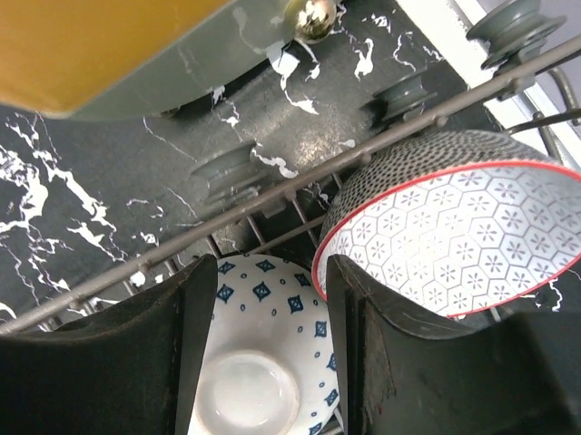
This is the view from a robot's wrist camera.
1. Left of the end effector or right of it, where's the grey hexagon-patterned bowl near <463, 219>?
Right
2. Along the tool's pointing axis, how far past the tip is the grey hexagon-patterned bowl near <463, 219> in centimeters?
4.1 cm
